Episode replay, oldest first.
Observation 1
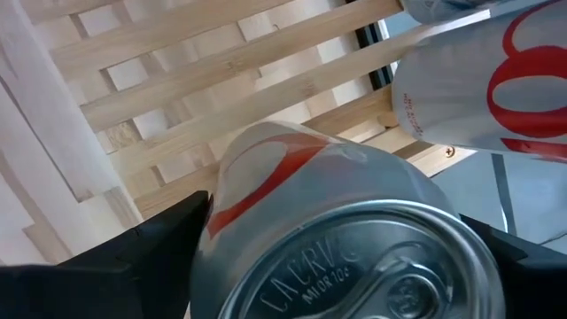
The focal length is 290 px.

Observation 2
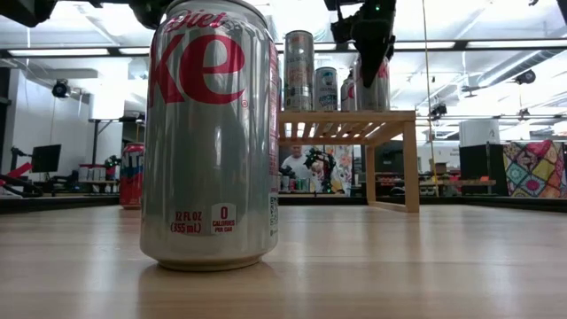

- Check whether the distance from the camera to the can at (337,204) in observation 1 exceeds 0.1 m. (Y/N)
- N
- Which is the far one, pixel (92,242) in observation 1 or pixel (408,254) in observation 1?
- From the camera's viewpoint, the farther of pixel (92,242) in observation 1 and pixel (408,254) in observation 1 is pixel (92,242) in observation 1.
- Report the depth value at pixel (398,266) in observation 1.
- The photo places pixel (398,266) in observation 1 at a depth of 0.066 m.
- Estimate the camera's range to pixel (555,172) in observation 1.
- Looking through the camera, pixel (555,172) in observation 1 is about 1.656 m away.
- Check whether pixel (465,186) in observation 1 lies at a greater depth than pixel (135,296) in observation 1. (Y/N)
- Y
